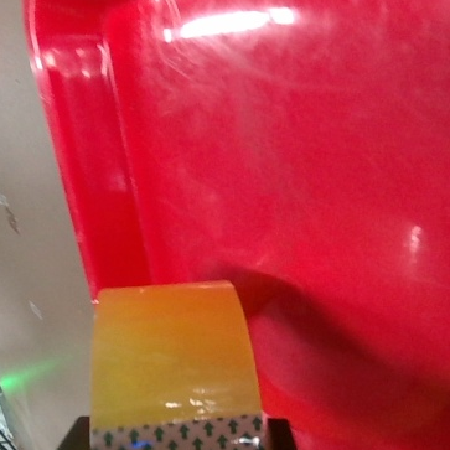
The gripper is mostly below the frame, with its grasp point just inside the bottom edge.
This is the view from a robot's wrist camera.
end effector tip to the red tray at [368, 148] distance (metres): 0.112
